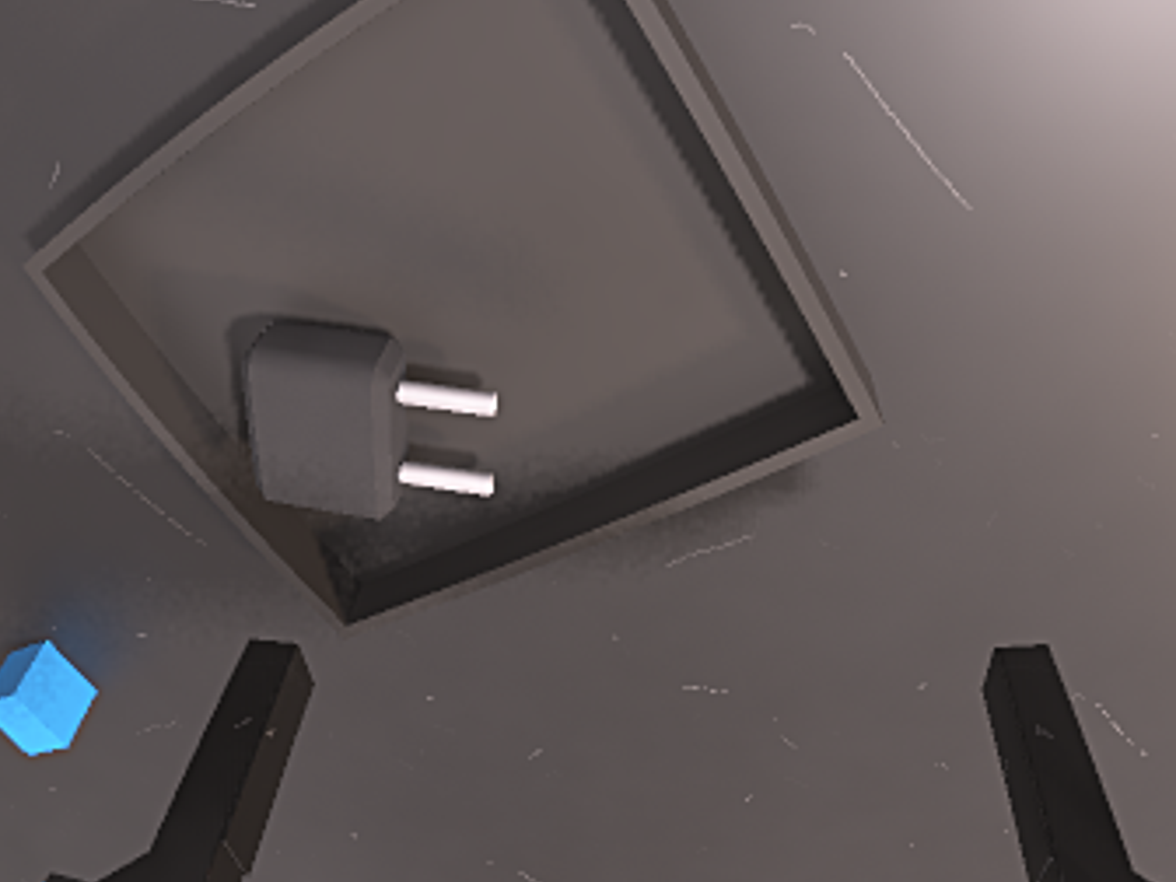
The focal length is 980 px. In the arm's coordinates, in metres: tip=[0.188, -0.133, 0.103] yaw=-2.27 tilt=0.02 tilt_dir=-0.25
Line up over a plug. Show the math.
Plug: pixel (344, 421)
Where the gripper would land: (655, 460)
Gap right in the picture ≈ -0.055 m
Gap up in the picture ≈ 0.020 m
Picture right, in the arm's axes = (cos(yaw), sin(yaw)) = (cos(-2.27), sin(-2.27)) = (-0.644, -0.765)
Picture up, in the arm's axes = (-sin(yaw), cos(yaw)) = (0.765, -0.644)
Move = gap right · picture right + gap up · picture up = -0.055 · (-0.644, -0.765) + 0.020 · (0.765, -0.644) = (0.051, 0.029) m
Target = tip + move = (0.188, -0.133) + (0.051, 0.029) = (0.239, -0.104) m
Distance to move = √(0.051² + 0.029²) = 0.059 m
Already lined up (within 0.02 m)? 0.059 ≥ 0.02, so no
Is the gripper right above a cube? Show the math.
Cube: pixel (36, 698)
Where the gripper would land: (655, 460)
Gap right in the picture ≈ -0.181 m
Gap up in the picture ≈ -0.082 m
Picture right, in the arm's axes = (cos(yaw), sin(yaw)) = (cos(-2.27), sin(-2.27)) = (-0.644, -0.765)
Picture up, in the arm's axes = (-sin(yaw), cos(yaw)) = (0.765, -0.644)
Move = gap right · picture right + gap up · picture up = -0.181 · (-0.644, -0.765) + (-0.082) · (0.765, -0.644) = (0.054, 0.191) m
Target = tip + move = (0.188, -0.133) + (0.054, 0.191) = (0.242, 0.058) m
Distance to move = √(0.054² + 0.191²) = 0.198 m
Lined up (within 0.02 m)? 0.198 ≥ 0.02, so no
